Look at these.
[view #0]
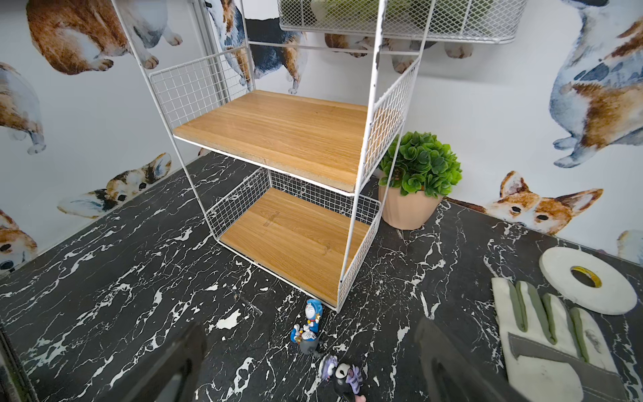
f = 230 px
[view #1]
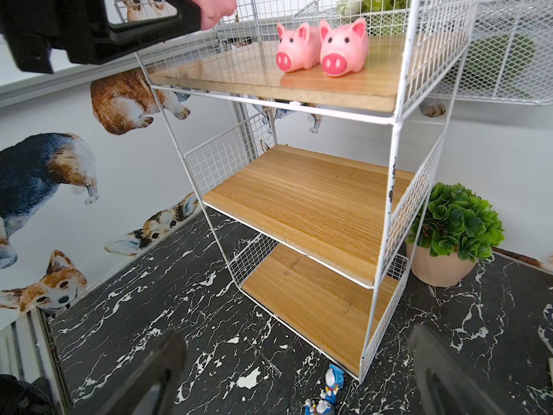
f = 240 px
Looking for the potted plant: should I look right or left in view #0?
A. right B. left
A
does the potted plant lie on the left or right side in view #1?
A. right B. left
A
